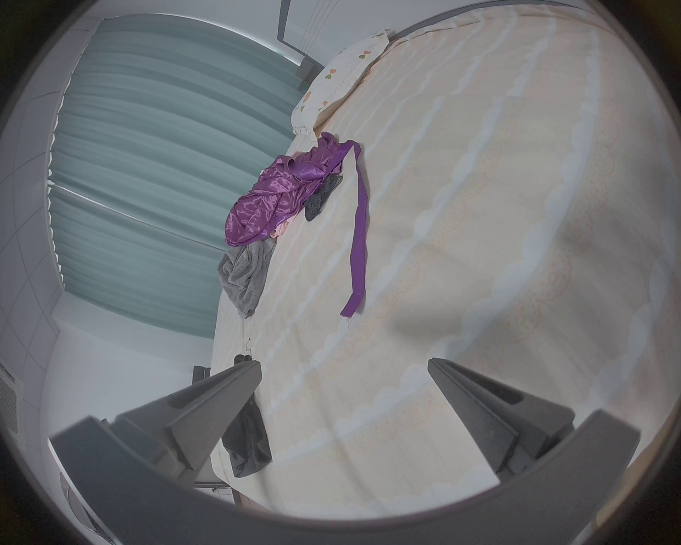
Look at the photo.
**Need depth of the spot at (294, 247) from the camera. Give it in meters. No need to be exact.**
0.34 m.

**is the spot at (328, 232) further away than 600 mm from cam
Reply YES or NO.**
NO.

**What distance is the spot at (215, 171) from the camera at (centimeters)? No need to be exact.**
117 cm.

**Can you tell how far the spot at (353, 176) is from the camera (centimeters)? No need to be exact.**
24 cm.

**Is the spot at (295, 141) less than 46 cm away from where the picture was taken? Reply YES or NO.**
NO.

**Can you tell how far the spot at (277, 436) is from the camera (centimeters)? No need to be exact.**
20 cm.

